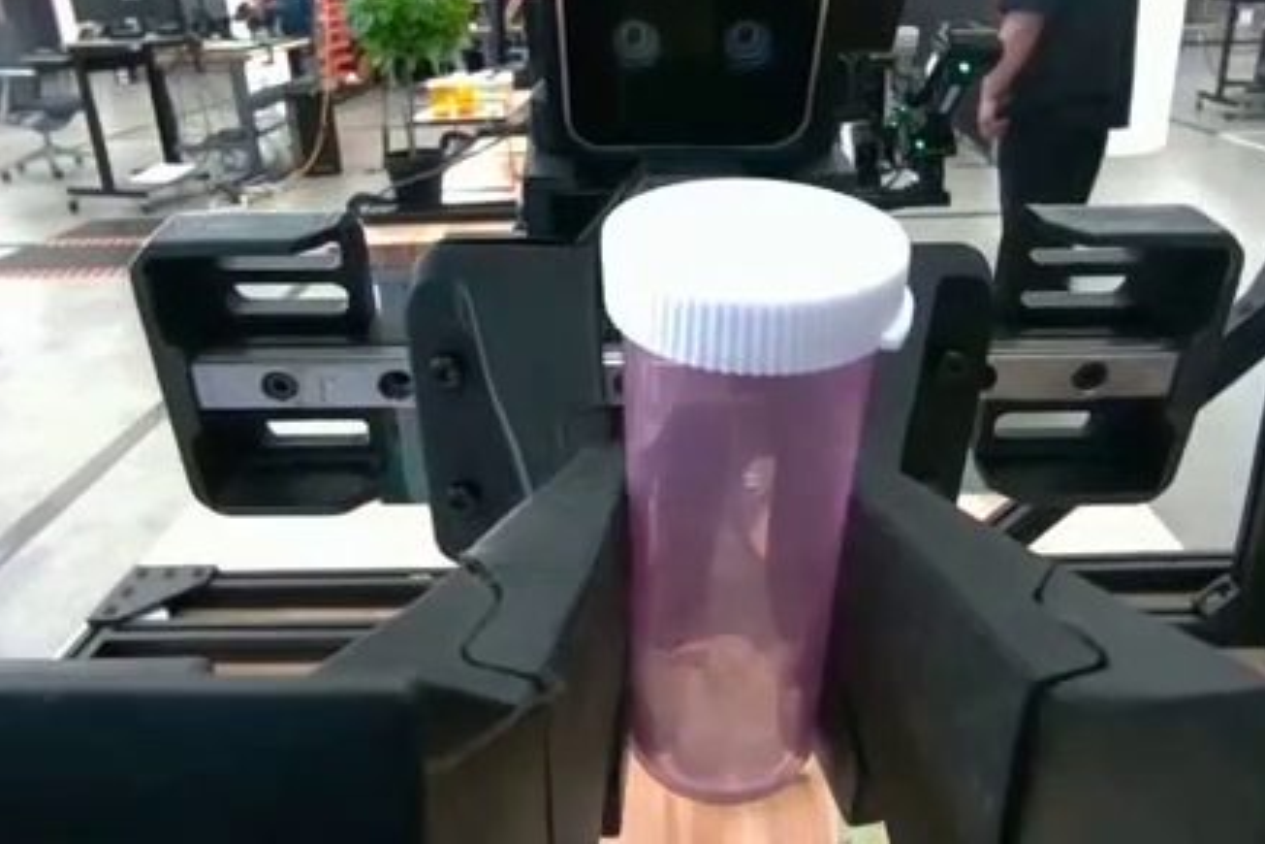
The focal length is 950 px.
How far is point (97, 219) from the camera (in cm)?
496.9
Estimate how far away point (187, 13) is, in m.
5.082
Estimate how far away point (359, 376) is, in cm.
17.6
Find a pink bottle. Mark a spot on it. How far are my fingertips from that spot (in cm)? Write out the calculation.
Where the fingertips would meet: pixel (741, 492), depth ~ 11.0 cm
Pink bottle: pixel (754, 266), depth ~ 8.2 cm
Ahead = object depth - fingertip depth = 8.2 - 11.0 = -2.8 cm
Right of the fingertips ~ -0.1 cm
Down from the fingertips ~ -2.4 cm
Straight-line distance = sqrt(ahead**2 + right**2 + down**2) = sqrt((-2.8)**2 + (-0.1)**2 + (-2.4)**2) = 3.7 cm
